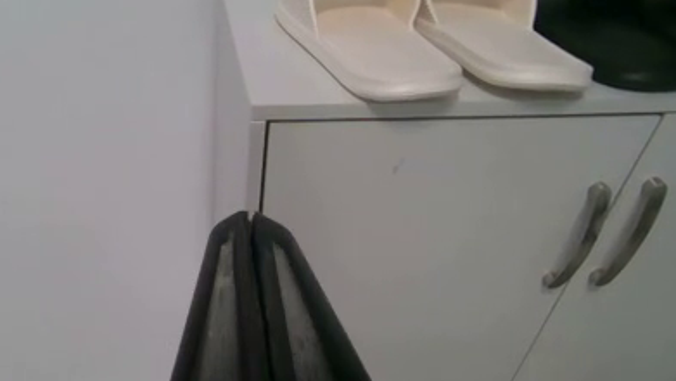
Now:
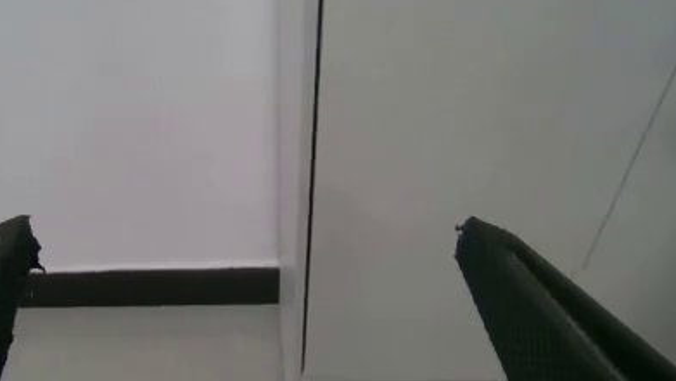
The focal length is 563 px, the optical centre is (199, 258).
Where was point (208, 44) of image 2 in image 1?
[150, 261]
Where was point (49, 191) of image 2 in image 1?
[1, 357]
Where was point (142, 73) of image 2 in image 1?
[91, 279]
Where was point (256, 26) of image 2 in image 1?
[192, 251]
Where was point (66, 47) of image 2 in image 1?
[23, 260]
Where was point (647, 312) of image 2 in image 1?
out of view
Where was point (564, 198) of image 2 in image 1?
out of view
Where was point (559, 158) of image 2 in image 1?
out of view
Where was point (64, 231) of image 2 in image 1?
out of view
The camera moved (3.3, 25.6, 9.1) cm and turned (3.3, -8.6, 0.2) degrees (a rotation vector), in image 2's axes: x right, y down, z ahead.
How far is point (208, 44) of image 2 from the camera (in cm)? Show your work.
In image 1: (150, 261)
Lens distortion: small
Corrected for the turn = (150, 261) rotated by (-3.3, 8.6, -0.2) degrees = (235, 294)
Shift in y = 294 - 44 = 250 px
Pixels from centre = 294 - 258 = 36 px
Depth = (focal length · move down - pixels from centre · move ahead) / shift = (563 · 25.6 - 36 · 9.1) / 250 = (14412.8 - 327.6) / 250 = 14085.2 / 250 = 56.3 cm
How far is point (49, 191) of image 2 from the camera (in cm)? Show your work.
In image 1: (1, 357)
Lens distortion: small
Corrected for the turn = (1, 357) rotated by (-3.3, 8.6, -0.2) degrees = (91, 387)
Shift in y = 387 - 191 = 196 px
Pixels from centre = 387 - 258 = 129 px
Depth = (focal length · move down - pixels from centre · move ahead) / shift = (563 · 25.6 - 129 · 9.1) / 196 = (14412.8 - 1173.9) / 196 = 13238.9 / 196 = 67.5 cm
